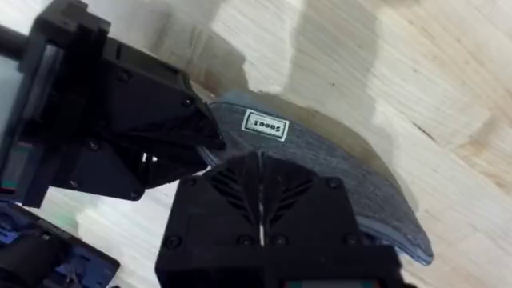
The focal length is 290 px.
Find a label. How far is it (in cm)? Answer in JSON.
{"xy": [264, 124], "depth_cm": 23.9}
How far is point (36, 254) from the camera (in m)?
0.363
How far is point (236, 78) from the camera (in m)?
0.269
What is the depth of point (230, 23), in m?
0.249
